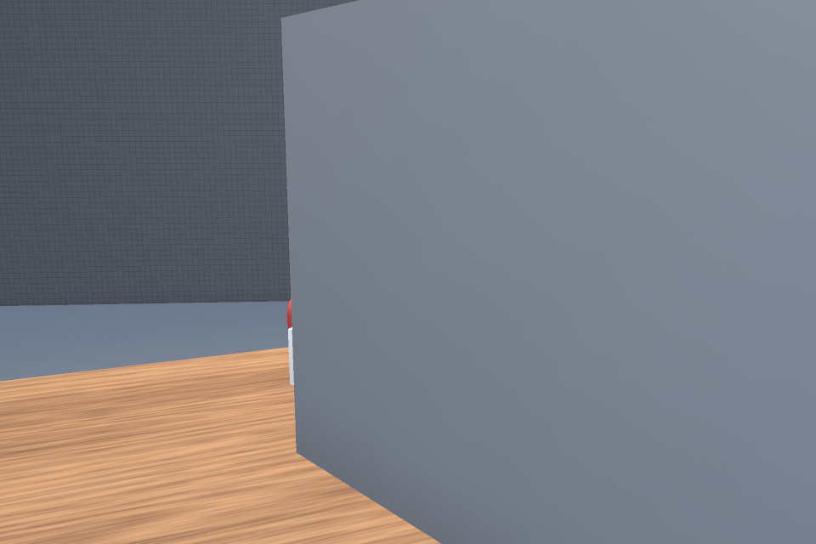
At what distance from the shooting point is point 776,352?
18.1 cm

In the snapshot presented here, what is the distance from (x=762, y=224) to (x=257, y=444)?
29.0cm

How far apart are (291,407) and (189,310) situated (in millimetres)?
3141

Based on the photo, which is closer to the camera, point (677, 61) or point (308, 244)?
point (677, 61)

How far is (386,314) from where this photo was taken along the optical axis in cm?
30.3

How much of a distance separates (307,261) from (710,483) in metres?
0.208

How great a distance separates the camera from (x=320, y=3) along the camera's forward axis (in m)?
3.338

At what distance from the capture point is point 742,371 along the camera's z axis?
0.189 metres

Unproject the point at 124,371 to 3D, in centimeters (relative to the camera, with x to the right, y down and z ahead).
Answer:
(-20.1, 7.1, 50.5)

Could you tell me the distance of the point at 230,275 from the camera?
356.3 cm

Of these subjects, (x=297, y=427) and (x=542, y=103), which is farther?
(x=297, y=427)

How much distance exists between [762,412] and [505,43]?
13.7cm

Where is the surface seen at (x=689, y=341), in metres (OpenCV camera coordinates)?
(0.079, 0.019, 0.199)

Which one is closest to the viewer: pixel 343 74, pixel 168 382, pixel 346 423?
pixel 343 74

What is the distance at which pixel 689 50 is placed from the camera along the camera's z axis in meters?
0.188

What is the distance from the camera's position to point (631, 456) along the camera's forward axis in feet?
0.716

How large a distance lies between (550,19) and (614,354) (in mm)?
105

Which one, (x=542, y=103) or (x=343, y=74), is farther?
(x=343, y=74)

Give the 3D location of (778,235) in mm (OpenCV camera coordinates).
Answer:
(92, -9, 177)

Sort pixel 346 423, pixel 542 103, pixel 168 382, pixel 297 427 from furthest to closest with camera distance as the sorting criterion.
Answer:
pixel 168 382 → pixel 297 427 → pixel 346 423 → pixel 542 103

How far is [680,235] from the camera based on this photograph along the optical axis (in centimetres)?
19.7

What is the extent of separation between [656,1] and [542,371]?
0.119 metres

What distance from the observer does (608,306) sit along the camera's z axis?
21.8 cm
